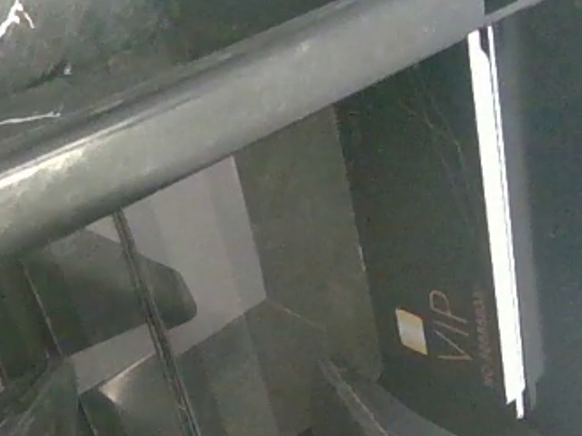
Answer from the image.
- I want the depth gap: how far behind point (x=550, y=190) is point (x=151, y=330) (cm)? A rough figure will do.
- That's about 2 cm.
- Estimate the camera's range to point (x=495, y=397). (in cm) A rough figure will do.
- Roughly 16 cm from the viewpoint.
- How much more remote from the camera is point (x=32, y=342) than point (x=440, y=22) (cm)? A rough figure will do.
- 5 cm more distance.
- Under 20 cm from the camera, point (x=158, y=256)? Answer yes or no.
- Yes.
